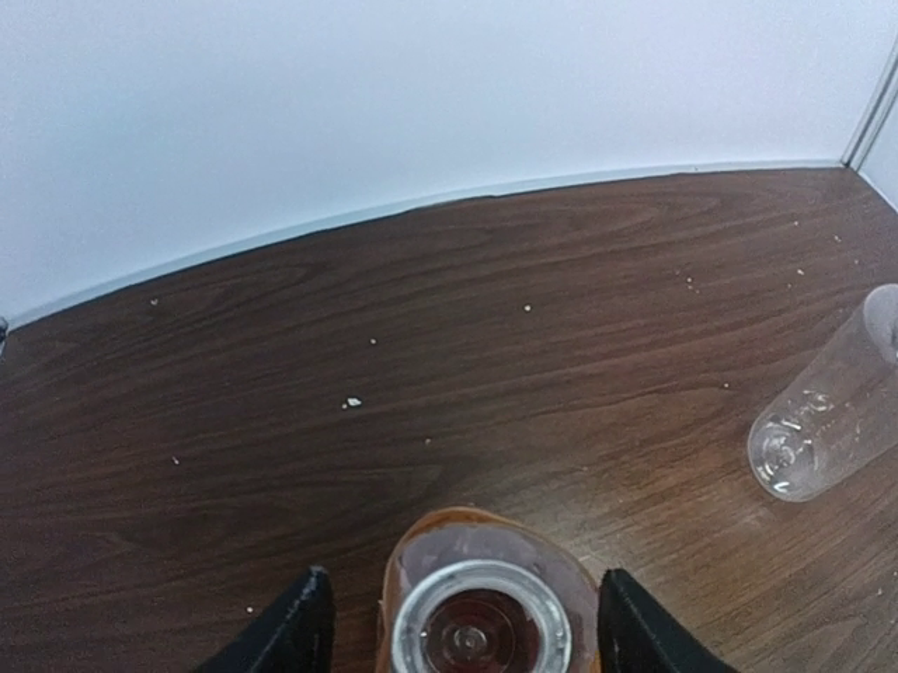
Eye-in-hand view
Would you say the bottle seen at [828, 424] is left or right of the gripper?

right

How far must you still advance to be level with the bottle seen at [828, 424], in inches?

~3.9 inches

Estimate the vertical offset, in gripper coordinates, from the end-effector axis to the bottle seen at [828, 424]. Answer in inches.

down: 1.1 inches

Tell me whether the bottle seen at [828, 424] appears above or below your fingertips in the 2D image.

above

